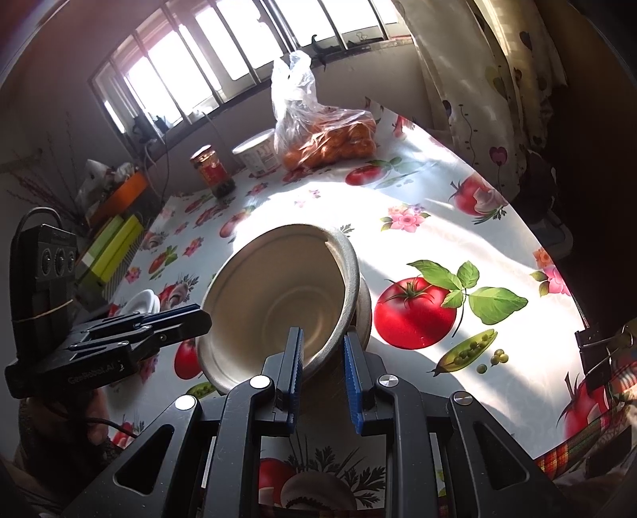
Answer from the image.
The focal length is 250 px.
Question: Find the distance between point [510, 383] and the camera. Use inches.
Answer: 4.5 inches

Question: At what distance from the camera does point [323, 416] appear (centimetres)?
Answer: 15.8 centimetres

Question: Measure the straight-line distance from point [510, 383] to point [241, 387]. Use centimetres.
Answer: 16.5 centimetres

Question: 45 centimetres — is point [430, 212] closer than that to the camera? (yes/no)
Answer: yes

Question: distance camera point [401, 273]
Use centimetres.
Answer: 21.5 centimetres

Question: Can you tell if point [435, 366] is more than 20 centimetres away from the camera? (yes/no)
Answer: no

